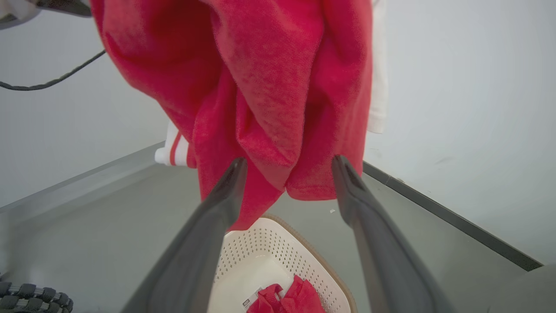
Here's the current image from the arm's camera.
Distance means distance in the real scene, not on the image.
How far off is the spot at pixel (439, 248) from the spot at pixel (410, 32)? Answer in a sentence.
It's about 0.618m.
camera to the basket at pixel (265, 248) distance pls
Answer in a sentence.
The camera is 0.453m from the basket at pixel (265, 248).
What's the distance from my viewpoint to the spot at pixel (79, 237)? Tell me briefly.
Looks like 0.628m.
